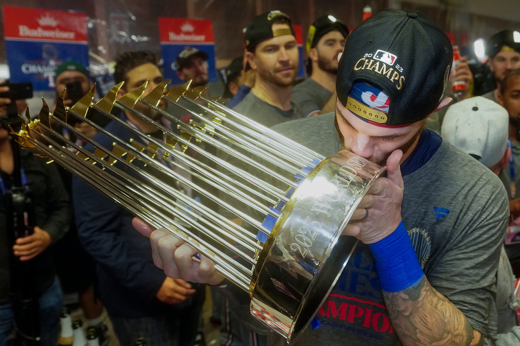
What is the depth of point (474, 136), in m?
1.257
